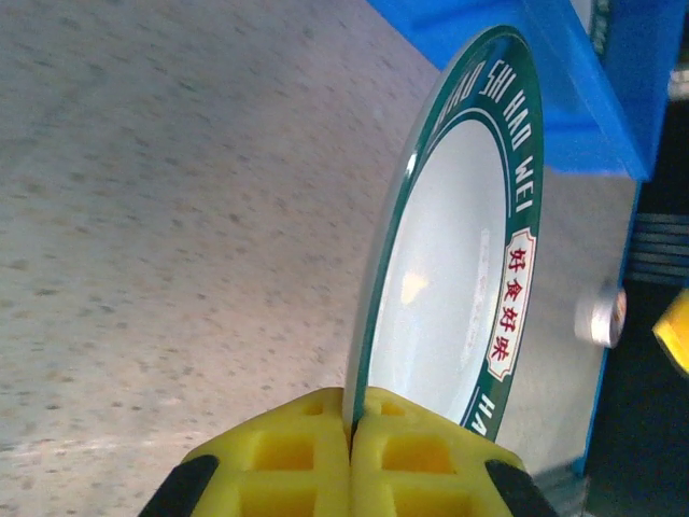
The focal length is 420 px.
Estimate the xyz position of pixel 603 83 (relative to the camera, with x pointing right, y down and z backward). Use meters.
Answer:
(0.154, -0.104, -0.247)

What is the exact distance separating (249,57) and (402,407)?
177 millimetres

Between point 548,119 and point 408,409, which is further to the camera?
point 548,119

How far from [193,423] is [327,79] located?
19.0cm

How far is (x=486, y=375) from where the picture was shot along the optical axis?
0.672 ft

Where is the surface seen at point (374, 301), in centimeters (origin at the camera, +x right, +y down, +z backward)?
(0.5, 0.8, -7.5)

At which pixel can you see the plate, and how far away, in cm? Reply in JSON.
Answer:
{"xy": [452, 280], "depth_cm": 17.2}

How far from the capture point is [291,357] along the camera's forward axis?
235 millimetres

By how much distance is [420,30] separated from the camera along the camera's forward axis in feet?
0.806

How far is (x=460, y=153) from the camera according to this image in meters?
0.145

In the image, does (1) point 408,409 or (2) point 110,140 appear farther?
(2) point 110,140

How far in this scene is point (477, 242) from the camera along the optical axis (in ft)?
0.602

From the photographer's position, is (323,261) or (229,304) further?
(323,261)

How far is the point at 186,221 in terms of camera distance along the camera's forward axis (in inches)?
7.26

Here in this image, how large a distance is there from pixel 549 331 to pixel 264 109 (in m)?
0.452

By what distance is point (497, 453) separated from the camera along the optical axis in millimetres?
63

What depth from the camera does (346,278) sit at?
25.7cm

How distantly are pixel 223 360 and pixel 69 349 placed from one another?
0.220 ft
